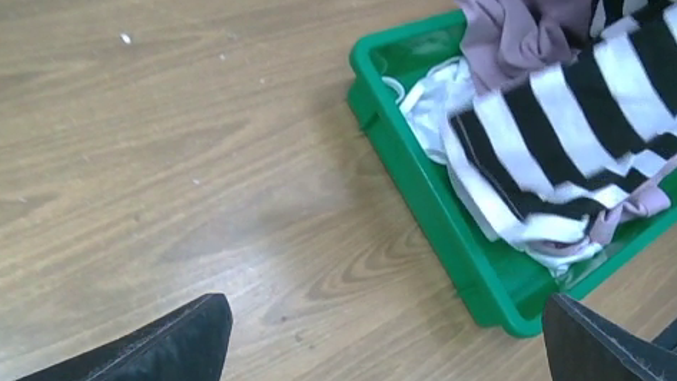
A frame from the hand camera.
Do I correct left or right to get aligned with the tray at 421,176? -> Right.
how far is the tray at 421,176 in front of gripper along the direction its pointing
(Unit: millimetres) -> 206 mm.
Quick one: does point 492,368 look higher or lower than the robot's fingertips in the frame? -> Lower.
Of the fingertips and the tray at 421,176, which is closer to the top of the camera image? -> The tray at 421,176.
